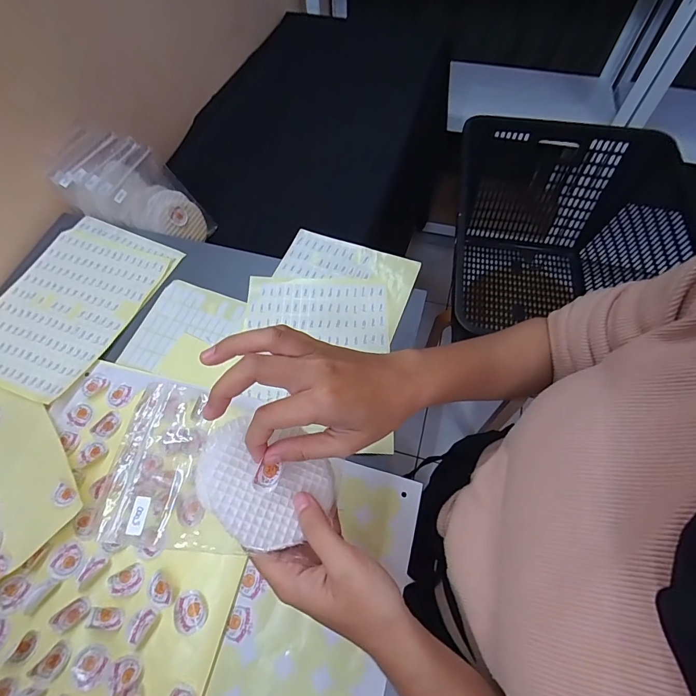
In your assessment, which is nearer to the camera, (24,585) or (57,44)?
(24,585)

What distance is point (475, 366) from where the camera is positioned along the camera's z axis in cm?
30.9

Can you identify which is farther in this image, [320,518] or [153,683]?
[153,683]

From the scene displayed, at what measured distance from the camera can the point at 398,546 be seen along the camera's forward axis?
1.137ft

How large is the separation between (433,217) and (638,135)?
78.9 cm

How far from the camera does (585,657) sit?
0.186m

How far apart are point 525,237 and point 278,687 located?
3.701 ft

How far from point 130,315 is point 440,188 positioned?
132.2cm

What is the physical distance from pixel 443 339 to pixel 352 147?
0.878 metres

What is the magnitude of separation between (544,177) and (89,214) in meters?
0.958

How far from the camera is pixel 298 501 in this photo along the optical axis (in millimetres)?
251

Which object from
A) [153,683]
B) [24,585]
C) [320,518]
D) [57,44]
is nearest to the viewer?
[320,518]

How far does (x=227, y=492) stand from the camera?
0.803 ft

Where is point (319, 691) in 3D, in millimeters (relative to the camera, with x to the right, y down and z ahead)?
(-21, 255, 296)

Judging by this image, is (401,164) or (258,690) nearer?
(258,690)

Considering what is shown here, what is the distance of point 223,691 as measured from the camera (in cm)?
30.2

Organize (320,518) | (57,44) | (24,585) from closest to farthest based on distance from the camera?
(320,518)
(24,585)
(57,44)

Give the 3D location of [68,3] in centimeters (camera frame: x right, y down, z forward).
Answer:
(-61.6, -76.0, 88.0)

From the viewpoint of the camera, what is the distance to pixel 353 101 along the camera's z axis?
4.168 feet

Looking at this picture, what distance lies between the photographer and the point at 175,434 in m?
0.253

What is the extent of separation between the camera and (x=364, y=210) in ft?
5.493

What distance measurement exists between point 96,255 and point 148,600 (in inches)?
15.87

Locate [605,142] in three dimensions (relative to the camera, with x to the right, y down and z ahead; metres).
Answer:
(0.560, -0.446, 0.868)
